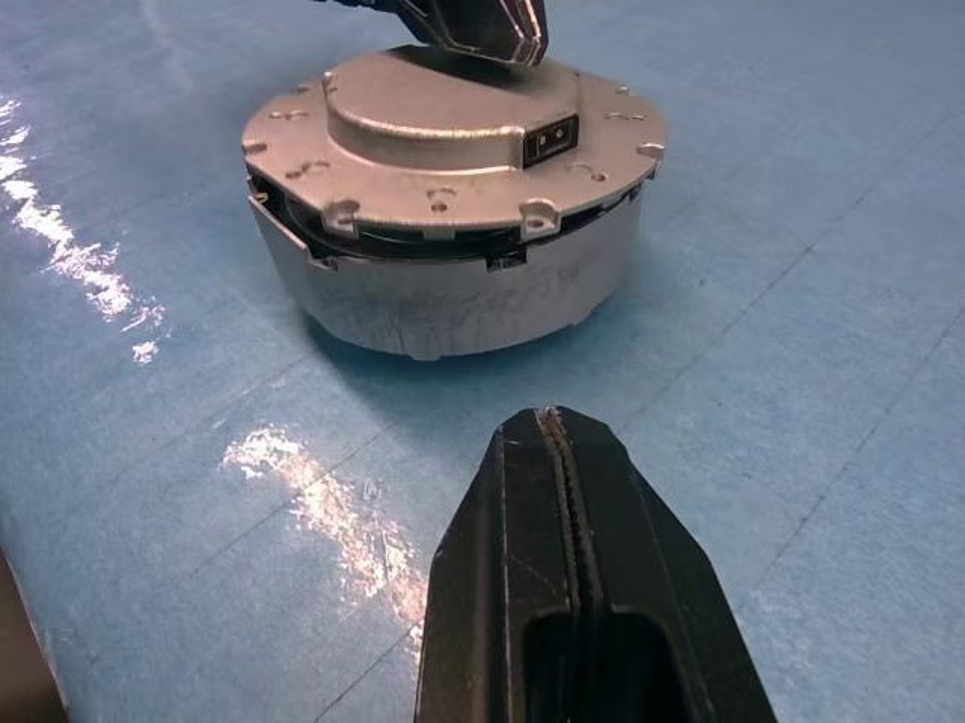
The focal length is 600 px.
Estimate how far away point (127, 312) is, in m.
0.17
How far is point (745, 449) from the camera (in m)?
0.13
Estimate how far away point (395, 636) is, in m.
0.11
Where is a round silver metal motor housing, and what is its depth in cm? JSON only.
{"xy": [454, 294], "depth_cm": 12.3}
